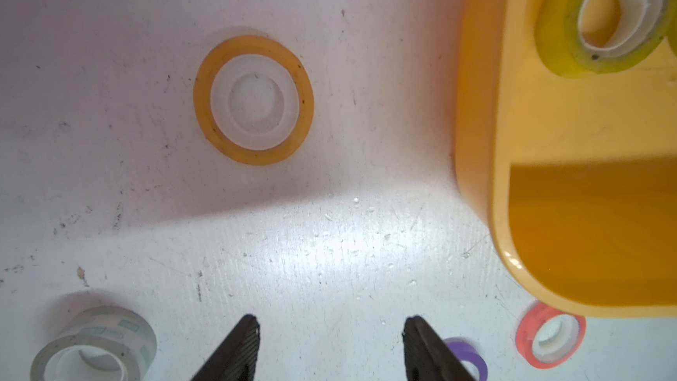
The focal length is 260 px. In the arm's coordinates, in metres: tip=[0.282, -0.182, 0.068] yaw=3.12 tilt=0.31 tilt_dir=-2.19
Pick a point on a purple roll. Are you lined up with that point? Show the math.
Purple roll: pixel (462, 349)
Spot straight below the gripper: (311, 254)
Error right in the picture ≈ 0.105 m
Error up in the picture ≈ -0.077 m
Picture right, in the arm's axes = (cos(yaw), sin(yaw)) = (cos(3.12), sin(3.12)) = (-1.000, 0.022)
Picture up, in the arm's axes = (-sin(yaw), cos(yaw)) = (-0.022, -1.000)
Move = error right · picture right + error up · picture up = 0.105 · (-1.000, 0.022) + (-0.077) · (-0.022, -1.000) = (-0.103, 0.079) m
Goal = tip + move = (0.282, -0.182) + (-0.103, 0.079) = (0.179, -0.103) m
Distance to move = √((-0.103)² + 0.079²) = 0.130 m
Lined up (within 0.02 m)? 0.130 ≥ 0.02, so no
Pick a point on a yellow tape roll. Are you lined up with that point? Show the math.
Yellow tape roll: pixel (249, 46)
Spot straight below the gripper: (311, 254)
Error right in the picture ≈ -0.026 m
Error up in the picture ≈ 0.101 m
Picture right, in the arm's axes = (cos(yaw), sin(yaw)) = (cos(3.12), sin(3.12)) = (-1.000, 0.022)
Picture up, in the arm's axes = (-sin(yaw), cos(yaw)) = (-0.022, -1.000)
Move = error right · picture right + error up · picture up = -0.026 · (-1.000, 0.022) + 0.101 · (-0.022, -1.000) = (0.024, -0.102) m
Goal = tip + move = (0.282, -0.182) + (0.024, -0.102) = (0.306, -0.284) m
Distance to move = √(0.024² + (-0.102)²) = 0.105 m
Lined up (within 0.02 m)? 0.105 ≥ 0.02, so no
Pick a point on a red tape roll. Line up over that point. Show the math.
Red tape roll: pixel (548, 353)
Spot straight below the gripper: (311, 254)
Error right in the picture ≈ 0.184 m
Error up in the picture ≈ -0.096 m
Picture right, in the arm's axes = (cos(yaw), sin(yaw)) = (cos(3.12), sin(3.12)) = (-1.000, 0.022)
Picture up, in the arm's axes = (-sin(yaw), cos(yaw)) = (-0.022, -1.000)
Move = error right · picture right + error up · picture up = 0.184 · (-1.000, 0.022) + (-0.096) · (-0.022, -1.000) = (-0.182, 0.100) m
Goal = tip + move = (0.282, -0.182) + (-0.182, 0.100) = (0.100, -0.082) m
Distance to move = √((-0.182)² + 0.100²) = 0.208 m
Lined up already (within 0.02 m)? 0.208 ≥ 0.02, so no
